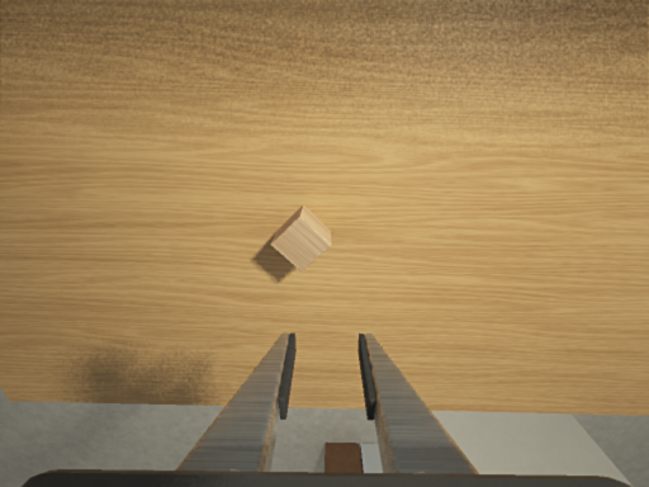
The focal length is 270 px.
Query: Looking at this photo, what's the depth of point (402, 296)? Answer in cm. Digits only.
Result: 34.0
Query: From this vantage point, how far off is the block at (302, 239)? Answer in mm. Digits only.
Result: 265
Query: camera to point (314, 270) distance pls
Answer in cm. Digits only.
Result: 32.6
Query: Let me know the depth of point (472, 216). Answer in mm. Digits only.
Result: 299
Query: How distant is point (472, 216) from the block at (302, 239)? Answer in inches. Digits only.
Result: 7.4
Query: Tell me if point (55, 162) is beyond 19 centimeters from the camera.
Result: yes
